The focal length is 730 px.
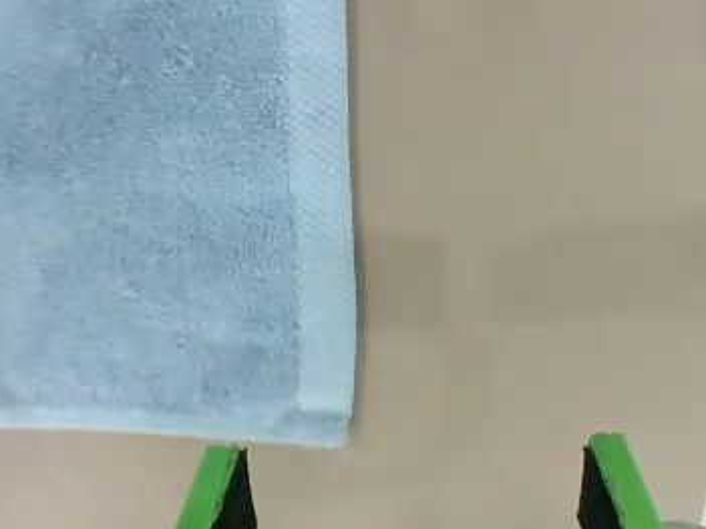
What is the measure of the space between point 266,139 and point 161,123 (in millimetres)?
33

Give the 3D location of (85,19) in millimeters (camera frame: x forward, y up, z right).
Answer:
(204, 74, -82)

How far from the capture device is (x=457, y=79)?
8.13 inches

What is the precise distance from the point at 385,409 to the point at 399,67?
0.111 m

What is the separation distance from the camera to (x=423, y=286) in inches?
8.92

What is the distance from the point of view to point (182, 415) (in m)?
0.245

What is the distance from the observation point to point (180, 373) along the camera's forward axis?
0.240 m

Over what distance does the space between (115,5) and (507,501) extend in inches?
8.39

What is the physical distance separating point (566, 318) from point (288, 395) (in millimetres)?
95

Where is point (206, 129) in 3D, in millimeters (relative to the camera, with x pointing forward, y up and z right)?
(214, 40, -44)

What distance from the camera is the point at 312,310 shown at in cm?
23.1

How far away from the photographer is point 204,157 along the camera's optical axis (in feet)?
0.710

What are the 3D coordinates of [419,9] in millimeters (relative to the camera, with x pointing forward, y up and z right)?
(201, 73, 18)

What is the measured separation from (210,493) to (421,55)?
13.7 centimetres

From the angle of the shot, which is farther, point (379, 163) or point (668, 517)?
point (668, 517)

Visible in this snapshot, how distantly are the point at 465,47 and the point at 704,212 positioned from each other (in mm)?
93

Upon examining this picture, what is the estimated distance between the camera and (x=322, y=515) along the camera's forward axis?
0.840 feet

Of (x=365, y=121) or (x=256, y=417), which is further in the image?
(x=256, y=417)

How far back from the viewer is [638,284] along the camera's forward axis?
0.733 feet

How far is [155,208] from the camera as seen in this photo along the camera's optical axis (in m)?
0.222

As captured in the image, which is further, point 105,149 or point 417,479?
point 417,479
